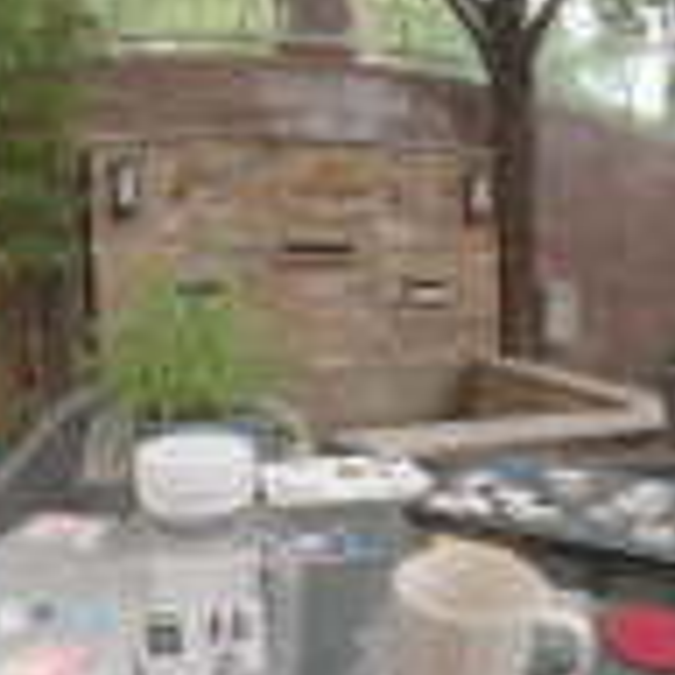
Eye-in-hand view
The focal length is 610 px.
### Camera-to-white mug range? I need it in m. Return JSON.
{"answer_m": 0.33}

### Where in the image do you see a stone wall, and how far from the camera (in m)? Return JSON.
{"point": [326, 221], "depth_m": 3.60}

